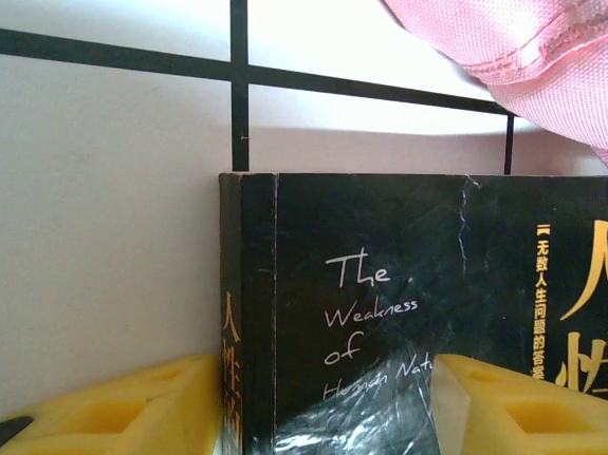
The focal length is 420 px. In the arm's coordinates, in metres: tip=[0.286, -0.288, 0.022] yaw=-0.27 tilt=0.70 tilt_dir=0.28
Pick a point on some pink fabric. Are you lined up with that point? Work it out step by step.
Pink fabric: at (558, 39)
Spot straight below the gripper: (324, 374)
Gap right in the picture ≈ 0.050 m
Gap up in the picture ≈ 0.075 m
Picture right, in the arm's axes = (cos(yaw), sin(yaw)) = (cos(-0.27), sin(-0.27)) = (0.964, -0.267)
Picture up, in the arm's axes = (-sin(yaw), cos(yaw)) = (0.267, 0.964)
Move = gap right × picture right + gap up × picture up = 0.050 × (0.964, -0.267) + 0.075 × (0.267, 0.964) = (0.068, 0.059) m
Target = tip + move = (0.286, -0.288) + (0.068, 0.059) = (0.354, -0.229) m
Distance to move = √(0.068² + 0.059²) = 0.090 m
Lined up (within 0.02 m)? 0.090 ≥ 0.02, so no
